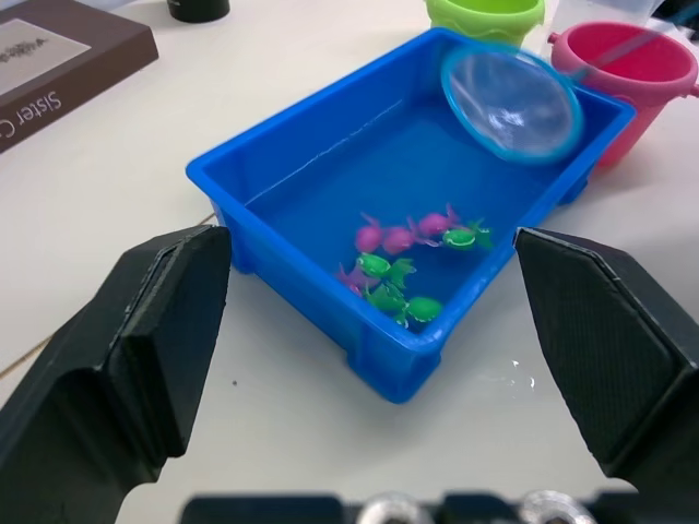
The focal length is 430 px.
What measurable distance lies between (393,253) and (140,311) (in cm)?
25.8

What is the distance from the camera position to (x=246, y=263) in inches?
11.68

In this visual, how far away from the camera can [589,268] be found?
0.236 ft

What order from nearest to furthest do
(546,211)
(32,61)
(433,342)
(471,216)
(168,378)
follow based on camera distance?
(168,378) < (433,342) < (546,211) < (471,216) < (32,61)

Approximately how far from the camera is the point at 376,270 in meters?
0.29

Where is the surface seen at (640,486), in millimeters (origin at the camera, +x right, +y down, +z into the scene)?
(45, 35, 65)

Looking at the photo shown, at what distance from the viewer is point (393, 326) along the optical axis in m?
0.21

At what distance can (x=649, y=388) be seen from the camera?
0.198 feet

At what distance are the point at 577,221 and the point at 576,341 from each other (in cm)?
32.7

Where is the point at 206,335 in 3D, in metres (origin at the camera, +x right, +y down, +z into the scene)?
(-0.027, 0.014, 0.081)

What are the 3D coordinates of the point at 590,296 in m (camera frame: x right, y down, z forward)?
(0.041, 0.006, 0.072)

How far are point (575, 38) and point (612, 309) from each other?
1.377 feet

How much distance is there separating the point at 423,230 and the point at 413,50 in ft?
0.56

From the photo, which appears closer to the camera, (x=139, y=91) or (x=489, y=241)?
(x=489, y=241)

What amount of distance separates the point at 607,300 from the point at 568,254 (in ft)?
0.04

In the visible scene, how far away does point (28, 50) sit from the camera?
1.512 feet

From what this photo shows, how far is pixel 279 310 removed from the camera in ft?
0.97

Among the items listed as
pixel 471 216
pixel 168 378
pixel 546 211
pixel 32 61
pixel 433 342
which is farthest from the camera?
pixel 32 61

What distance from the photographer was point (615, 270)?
0.07 meters

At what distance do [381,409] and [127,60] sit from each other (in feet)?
1.56

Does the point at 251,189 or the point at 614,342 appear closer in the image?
the point at 614,342

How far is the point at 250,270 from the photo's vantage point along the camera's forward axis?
0.995 feet
